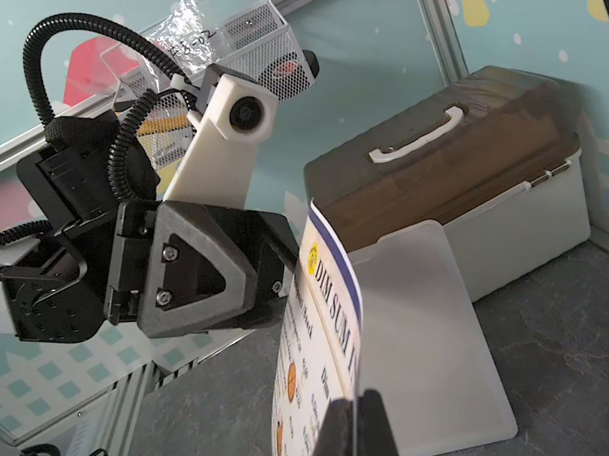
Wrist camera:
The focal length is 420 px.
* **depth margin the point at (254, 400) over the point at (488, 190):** 15.7 centimetres
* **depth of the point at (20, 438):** 86.2 centimetres
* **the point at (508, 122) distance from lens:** 44.7 centimetres
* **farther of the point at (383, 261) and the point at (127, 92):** the point at (127, 92)
